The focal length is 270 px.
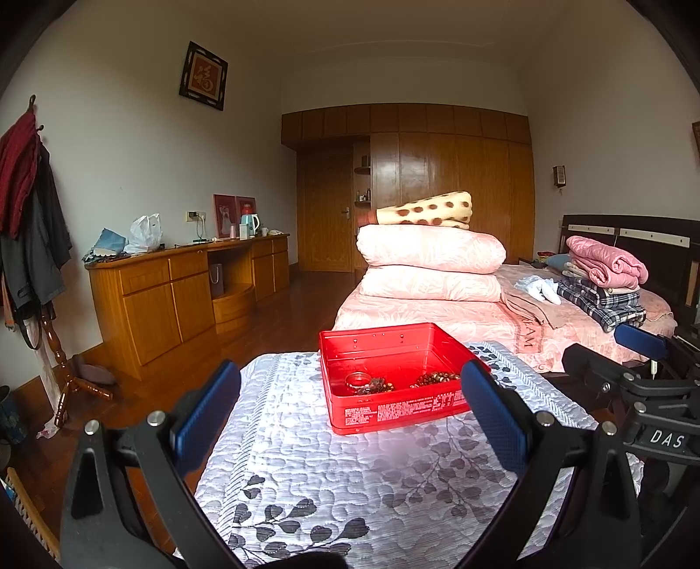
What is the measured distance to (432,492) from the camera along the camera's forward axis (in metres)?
0.230

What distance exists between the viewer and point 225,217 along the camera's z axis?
8.437 feet

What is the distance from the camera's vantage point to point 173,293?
1429mm

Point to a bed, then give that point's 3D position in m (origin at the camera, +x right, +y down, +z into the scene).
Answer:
(437,306), at (0.356, 0.078, 1.081)

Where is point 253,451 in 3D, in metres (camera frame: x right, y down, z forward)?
(-0.131, 0.217, 0.292)

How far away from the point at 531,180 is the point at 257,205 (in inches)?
148.80

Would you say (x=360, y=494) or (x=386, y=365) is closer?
(x=360, y=494)

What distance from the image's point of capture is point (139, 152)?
53.72 inches

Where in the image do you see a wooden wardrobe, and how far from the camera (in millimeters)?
(437, 184), 3311 millimeters

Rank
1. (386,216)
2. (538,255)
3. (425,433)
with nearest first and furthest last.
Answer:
(425,433) < (386,216) < (538,255)

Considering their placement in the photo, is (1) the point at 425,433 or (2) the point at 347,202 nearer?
(1) the point at 425,433

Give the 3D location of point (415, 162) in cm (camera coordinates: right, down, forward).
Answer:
(85.7, -169.0, 329.7)

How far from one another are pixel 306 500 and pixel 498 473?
0.232m

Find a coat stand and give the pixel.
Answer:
(52, 338)

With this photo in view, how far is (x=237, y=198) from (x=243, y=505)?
3.061 metres

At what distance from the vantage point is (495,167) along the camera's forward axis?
3.069m

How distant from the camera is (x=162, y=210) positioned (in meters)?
1.724

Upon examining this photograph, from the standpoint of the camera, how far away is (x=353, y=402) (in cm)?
32.6

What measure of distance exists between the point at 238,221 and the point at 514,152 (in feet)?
12.344

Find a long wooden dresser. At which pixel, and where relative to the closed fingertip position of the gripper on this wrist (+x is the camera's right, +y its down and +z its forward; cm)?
(188, 288), offset (-109.4, -2.9, 144.1)

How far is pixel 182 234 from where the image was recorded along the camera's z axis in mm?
1984
